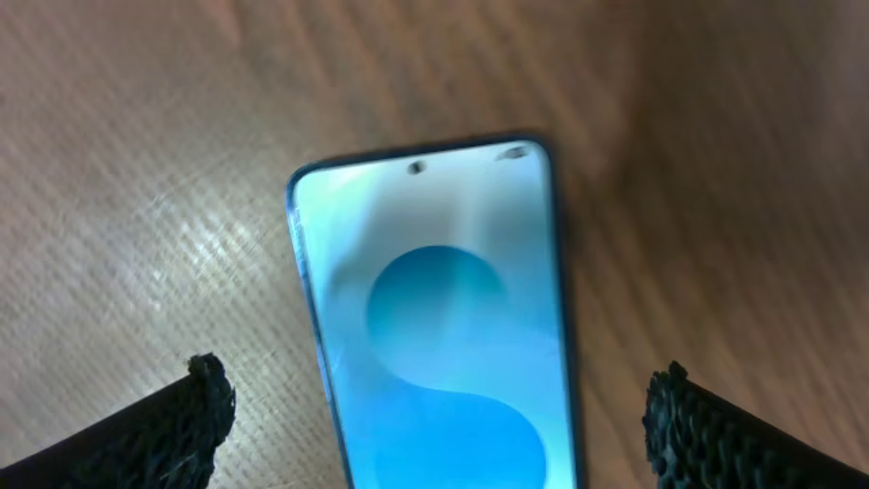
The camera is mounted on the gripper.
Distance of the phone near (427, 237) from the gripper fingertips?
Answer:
approx. 4.9 centimetres
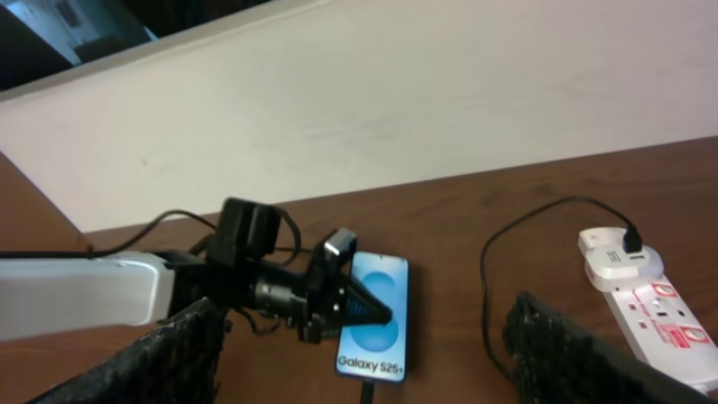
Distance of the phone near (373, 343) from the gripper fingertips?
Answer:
approx. 33.1 centimetres
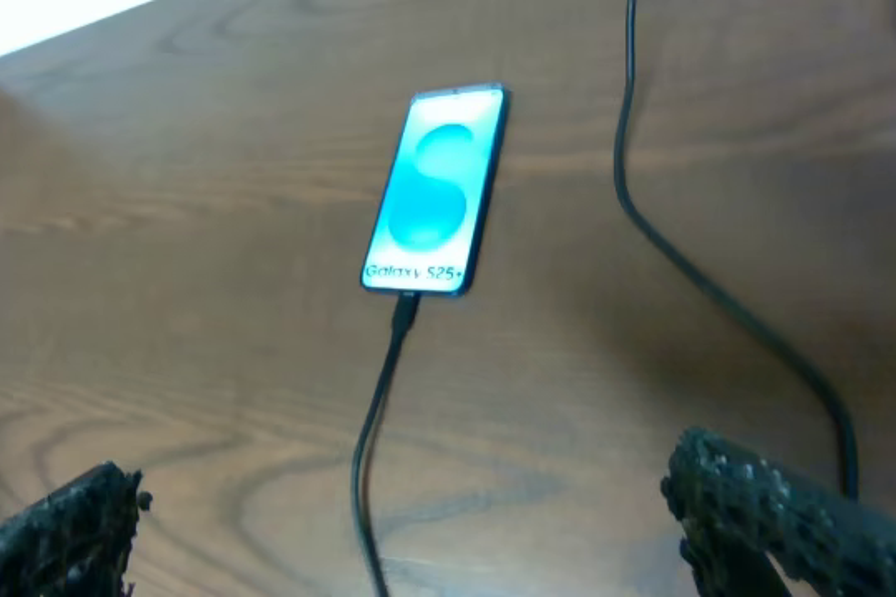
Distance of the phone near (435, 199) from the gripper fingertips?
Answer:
approx. 27.5 centimetres
